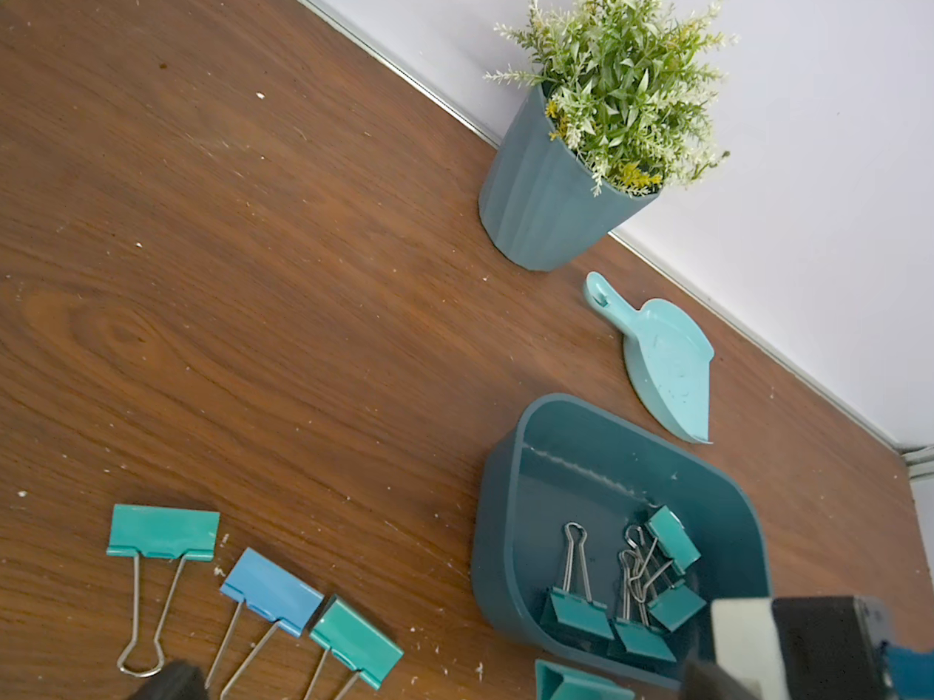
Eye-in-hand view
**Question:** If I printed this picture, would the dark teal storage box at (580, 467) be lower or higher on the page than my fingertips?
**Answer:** Higher

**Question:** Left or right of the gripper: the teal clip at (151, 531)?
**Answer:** Left

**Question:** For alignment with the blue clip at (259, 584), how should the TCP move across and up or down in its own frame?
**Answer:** 9.7 cm to the left, then 13.3 cm down

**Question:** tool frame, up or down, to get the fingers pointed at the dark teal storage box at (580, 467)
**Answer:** Down

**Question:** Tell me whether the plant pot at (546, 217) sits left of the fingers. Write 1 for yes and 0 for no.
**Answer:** 0

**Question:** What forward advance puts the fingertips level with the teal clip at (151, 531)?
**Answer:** 14.0 cm

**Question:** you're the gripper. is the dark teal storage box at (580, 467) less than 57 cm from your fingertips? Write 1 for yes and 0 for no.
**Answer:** 1

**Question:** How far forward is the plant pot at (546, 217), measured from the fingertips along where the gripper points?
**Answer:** 37.9 cm

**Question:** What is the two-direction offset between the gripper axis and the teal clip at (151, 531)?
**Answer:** 15.1 cm to the left, then 9.9 cm down

